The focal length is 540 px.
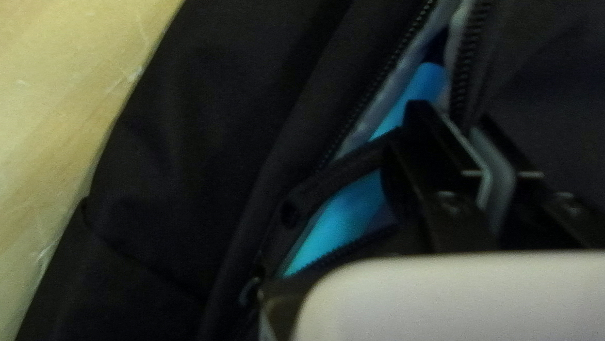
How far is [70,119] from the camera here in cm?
18.9

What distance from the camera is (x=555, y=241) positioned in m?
0.122

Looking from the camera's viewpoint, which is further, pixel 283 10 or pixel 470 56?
pixel 283 10

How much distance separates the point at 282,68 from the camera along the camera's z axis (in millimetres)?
198

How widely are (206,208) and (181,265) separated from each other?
0.026m

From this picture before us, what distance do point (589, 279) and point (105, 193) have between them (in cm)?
16.3

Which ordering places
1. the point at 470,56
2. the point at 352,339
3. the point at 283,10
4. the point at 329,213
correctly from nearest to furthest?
the point at 352,339 < the point at 470,56 < the point at 329,213 < the point at 283,10

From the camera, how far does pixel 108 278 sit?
0.210m

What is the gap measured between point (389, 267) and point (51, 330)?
0.550ft

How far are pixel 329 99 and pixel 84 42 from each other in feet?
0.284

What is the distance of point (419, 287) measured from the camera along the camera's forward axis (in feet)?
0.293

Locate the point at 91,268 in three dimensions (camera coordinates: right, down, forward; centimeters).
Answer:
(-8.3, 3.9, 20.7)

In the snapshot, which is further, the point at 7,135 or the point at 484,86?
the point at 7,135

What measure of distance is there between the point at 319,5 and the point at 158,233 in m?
0.107

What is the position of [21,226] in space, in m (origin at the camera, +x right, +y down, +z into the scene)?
(-0.107, 0.022, 0.197)

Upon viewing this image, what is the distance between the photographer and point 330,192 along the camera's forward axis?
16.1 cm

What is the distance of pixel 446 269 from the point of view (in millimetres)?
94

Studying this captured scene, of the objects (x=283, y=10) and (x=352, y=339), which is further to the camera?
(x=283, y=10)

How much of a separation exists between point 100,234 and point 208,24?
0.300 ft

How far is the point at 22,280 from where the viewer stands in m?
0.210

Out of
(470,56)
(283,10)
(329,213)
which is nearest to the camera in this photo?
(470,56)

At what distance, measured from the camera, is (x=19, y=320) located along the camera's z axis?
220mm

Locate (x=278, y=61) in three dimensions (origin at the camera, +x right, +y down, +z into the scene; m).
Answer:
(-0.009, -0.040, 0.197)
